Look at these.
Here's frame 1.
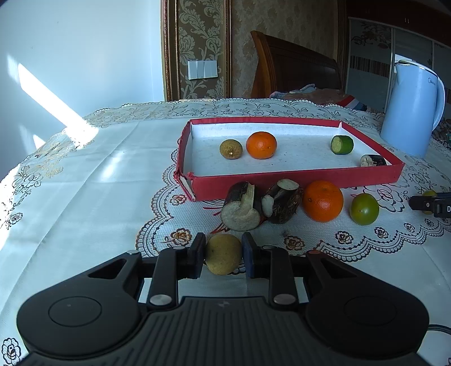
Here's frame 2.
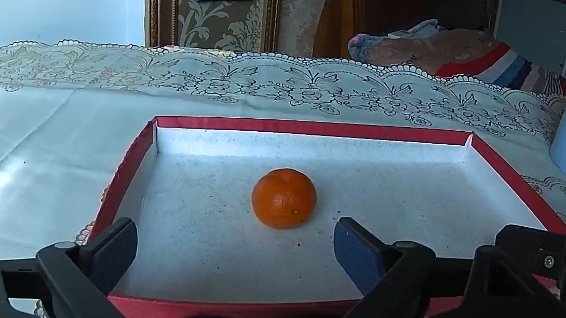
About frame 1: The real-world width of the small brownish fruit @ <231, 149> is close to 32 millimeters.
